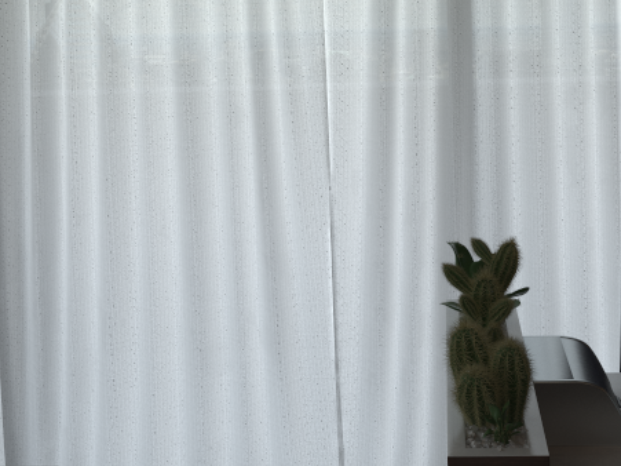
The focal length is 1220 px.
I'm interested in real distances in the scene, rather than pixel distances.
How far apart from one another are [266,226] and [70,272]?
664mm

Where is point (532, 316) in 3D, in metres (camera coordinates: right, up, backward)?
(0.70, -0.26, -3.91)

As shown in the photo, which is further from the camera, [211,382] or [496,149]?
[211,382]

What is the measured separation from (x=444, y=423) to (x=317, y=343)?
477 millimetres

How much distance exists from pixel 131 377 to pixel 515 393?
2.07 meters

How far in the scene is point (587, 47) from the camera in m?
3.74

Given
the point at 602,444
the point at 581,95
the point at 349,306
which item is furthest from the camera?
the point at 349,306

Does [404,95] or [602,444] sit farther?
[404,95]

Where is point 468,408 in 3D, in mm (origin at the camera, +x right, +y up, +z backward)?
(289, -315, -2267)

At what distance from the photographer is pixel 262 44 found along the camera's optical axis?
379 centimetres

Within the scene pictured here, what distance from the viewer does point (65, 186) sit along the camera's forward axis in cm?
402

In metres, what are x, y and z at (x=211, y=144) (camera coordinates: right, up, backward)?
(-0.32, 0.29, -3.94)

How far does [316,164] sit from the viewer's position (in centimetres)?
389

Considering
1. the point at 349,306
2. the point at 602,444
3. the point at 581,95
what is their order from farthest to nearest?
the point at 349,306
the point at 581,95
the point at 602,444

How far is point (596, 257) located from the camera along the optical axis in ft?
12.7

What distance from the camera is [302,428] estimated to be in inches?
160

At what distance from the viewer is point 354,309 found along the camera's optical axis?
400 centimetres

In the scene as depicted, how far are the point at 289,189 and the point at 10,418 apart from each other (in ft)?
3.94

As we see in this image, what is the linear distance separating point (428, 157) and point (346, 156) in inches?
10.4

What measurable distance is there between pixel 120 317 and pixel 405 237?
958mm

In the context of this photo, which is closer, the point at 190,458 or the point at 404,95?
the point at 404,95

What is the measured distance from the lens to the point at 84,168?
157 inches

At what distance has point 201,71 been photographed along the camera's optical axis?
387cm
